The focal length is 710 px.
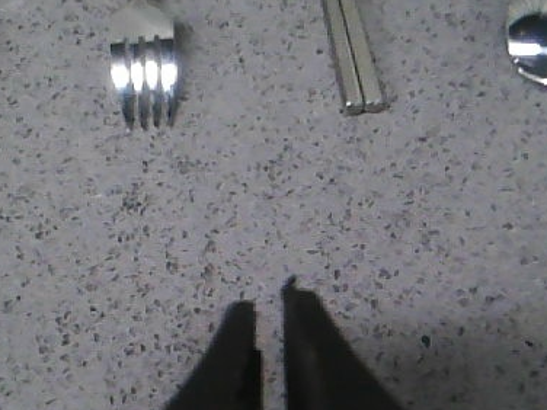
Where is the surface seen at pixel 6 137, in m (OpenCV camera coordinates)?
(-0.095, -0.024, 0.252)

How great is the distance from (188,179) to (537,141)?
0.12 m

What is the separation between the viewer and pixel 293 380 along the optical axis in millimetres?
112

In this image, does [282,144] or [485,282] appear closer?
[485,282]

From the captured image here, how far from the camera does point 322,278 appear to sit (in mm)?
231

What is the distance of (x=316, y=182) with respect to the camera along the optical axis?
246 mm

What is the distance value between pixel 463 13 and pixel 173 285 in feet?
0.51

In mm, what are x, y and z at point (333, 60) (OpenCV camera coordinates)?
(23, -55, 268)

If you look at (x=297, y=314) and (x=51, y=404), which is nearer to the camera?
(x=297, y=314)

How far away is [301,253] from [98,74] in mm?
103

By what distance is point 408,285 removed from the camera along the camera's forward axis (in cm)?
23.1

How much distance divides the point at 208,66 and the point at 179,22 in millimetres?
24

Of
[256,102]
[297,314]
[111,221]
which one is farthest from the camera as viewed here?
[256,102]

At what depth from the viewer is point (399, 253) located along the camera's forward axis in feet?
0.77

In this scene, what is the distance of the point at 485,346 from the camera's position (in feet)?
0.73

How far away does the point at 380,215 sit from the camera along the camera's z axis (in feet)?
0.79

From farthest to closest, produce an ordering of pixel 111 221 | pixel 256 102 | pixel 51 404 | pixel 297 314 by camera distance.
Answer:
pixel 256 102 → pixel 111 221 → pixel 51 404 → pixel 297 314

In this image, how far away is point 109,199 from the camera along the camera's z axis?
24.2cm

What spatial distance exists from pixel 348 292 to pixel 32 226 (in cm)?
10.6

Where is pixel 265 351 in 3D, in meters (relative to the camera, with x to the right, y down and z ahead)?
(-0.002, 0.044, 0.220)

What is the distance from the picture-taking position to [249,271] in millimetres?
232

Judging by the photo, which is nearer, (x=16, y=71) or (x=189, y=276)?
(x=189, y=276)
